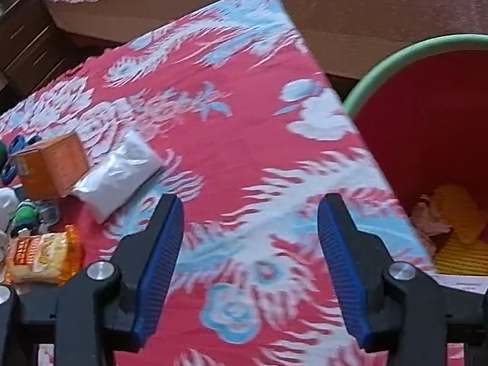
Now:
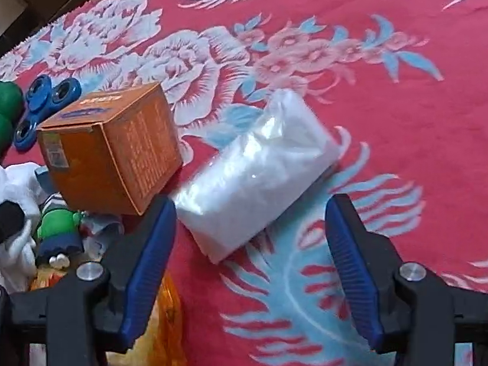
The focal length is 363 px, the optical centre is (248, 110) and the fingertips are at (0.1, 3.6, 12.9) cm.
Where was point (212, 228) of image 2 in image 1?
[93, 200]
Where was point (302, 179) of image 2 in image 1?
[139, 175]
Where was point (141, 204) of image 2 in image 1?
[63, 192]
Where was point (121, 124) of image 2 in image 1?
[52, 149]
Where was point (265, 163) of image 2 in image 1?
[117, 167]
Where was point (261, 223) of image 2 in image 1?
[121, 200]
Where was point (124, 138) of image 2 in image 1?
[53, 156]
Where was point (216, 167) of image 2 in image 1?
[95, 169]
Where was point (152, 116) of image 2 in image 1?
[71, 147]
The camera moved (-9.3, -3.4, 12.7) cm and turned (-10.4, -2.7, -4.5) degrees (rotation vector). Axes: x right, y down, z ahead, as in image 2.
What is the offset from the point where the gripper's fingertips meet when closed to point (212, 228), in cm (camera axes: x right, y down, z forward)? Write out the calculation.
Same point in image 1: (93, 200)
Lens distortion: significant, but it mostly cancels in the depth
With the camera's turn undone = (93, 200) rotated by (10.4, 2.7, 4.5) degrees = (113, 120)
Shift in y = 120 - 228 = -108 px
Pixels from centre = 120 - 110 = 10 px
Depth = (focal length * move down - pixels from centre * move ahead) / shift = (363 * (-3.4) - 10 * 12.7) / (-108) = (-1234.2 - 127) / (-108) = -1361.2 / (-108) = 12.6 cm
Right of the camera = (x - centre x) * depth / focal length = (212 - 248) * 12.6 / 363 = -1.2 cm
Down from the camera = (y - centre y) * depth / focal length = (228 - 110) * 12.6 / 363 = 4.1 cm
From the fingertips = (right, down, depth) - fingertips = (-1.2, 4.1, 12.6) - (0.1, 3.6, 12.9) = (-1.3, 0.5, -0.3) cm
Between the fingers? yes
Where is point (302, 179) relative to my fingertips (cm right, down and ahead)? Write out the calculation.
Same point in image 1: (139, 175)
Lens distortion: too large to triangulate
Depth by eye ≈ 13.7 cm
Right of the camera = (x - centre x) * depth / focal length = (302 - 248) * 13.7 / 363 = 2.0 cm
Down from the camera = (y - centre y) * depth / focal length = (179 - 110) * 13.7 / 363 = 2.6 cm
From the fingertips = (right, down, depth) - fingertips = (2.0, 2.6, 13.7) - (0.1, 3.6, 12.9) = (1.9, -1.0, 0.8) cm
Between the fingers? maybe
